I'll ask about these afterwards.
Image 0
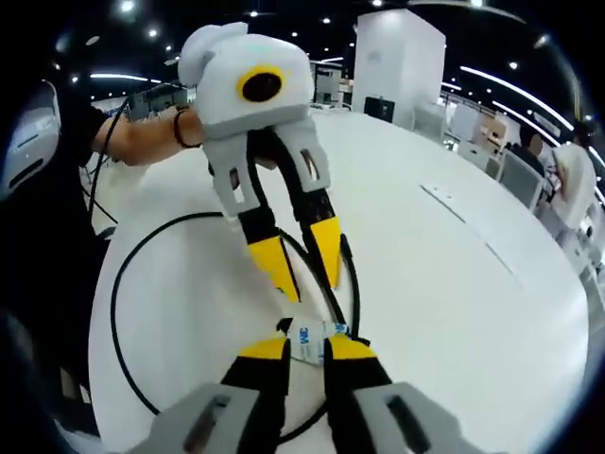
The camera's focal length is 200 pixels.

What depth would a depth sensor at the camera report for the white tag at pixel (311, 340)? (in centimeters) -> 14.0 centimeters or so.
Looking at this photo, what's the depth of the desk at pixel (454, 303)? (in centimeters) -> Its depth is about 16.0 centimeters.
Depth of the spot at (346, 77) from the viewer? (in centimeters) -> Depth: 251.9 centimeters.
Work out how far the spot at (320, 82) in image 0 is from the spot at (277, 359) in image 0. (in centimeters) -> Roughly 661.4 centimeters.
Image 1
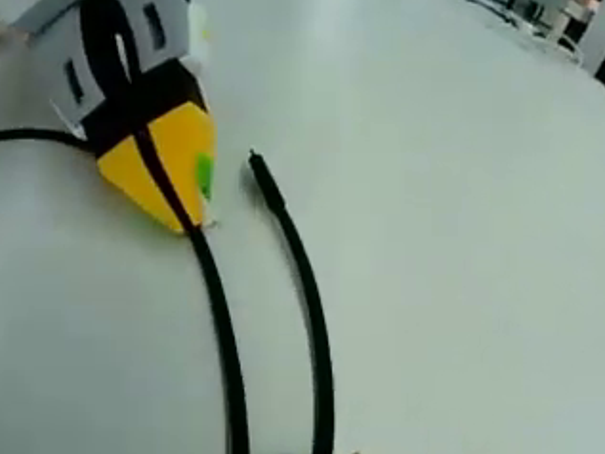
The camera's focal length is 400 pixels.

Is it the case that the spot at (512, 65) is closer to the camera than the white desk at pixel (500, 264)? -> no
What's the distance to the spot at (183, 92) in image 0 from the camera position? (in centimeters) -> Approximately 332.5 centimeters.
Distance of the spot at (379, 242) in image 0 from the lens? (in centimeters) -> 22.1 centimeters.
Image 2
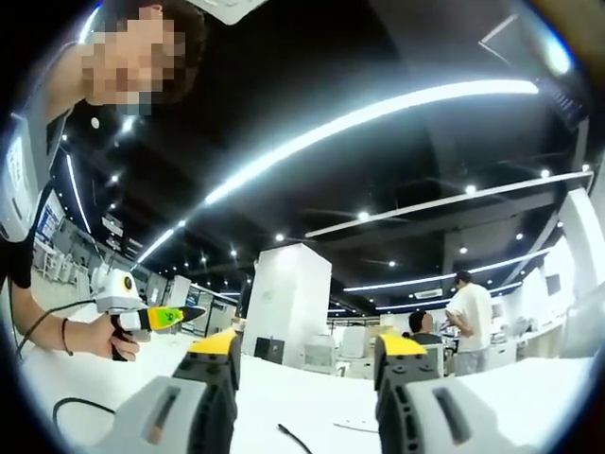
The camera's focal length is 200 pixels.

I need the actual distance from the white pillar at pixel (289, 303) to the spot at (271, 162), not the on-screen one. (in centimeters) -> Around 198.5 centimeters, point to point.
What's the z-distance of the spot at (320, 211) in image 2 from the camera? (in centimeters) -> 306.4 centimeters.
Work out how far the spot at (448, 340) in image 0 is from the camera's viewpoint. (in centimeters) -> Its depth is about 13.2 centimeters.
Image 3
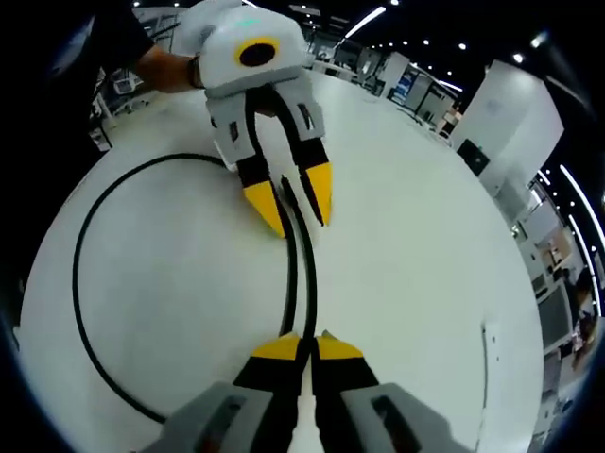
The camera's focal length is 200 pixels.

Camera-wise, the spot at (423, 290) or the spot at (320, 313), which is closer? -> The spot at (320, 313) is closest.
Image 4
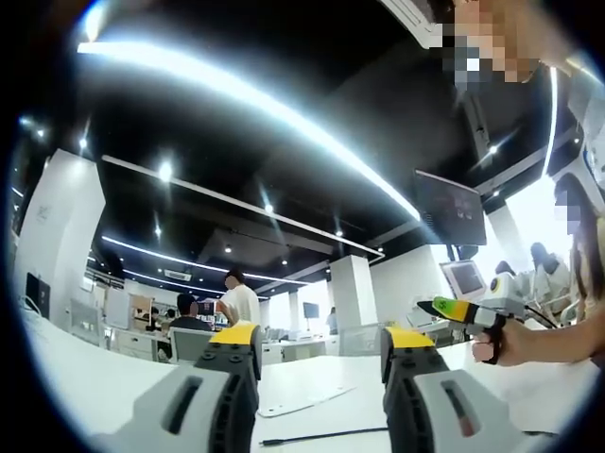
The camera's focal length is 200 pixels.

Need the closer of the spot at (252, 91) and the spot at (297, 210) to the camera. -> The nearer one is the spot at (252, 91).
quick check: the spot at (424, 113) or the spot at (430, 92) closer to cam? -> It's the spot at (430, 92).
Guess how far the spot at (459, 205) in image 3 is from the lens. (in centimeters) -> Depth: 33.2 centimeters.
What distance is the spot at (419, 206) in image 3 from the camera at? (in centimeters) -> Roughly 25.9 centimeters.
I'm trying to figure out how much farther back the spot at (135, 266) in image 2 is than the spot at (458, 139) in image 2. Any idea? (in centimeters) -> Close to 302.6 centimeters.
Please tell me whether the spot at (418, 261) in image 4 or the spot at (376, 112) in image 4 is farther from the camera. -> The spot at (418, 261) in image 4 is deeper.
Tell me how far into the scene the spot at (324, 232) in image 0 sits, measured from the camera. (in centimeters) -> Looks like 12.6 centimeters.
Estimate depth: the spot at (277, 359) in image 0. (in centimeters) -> Its depth is about 8.0 centimeters.
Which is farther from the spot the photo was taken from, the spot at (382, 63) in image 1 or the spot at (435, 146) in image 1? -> The more distant is the spot at (382, 63) in image 1.
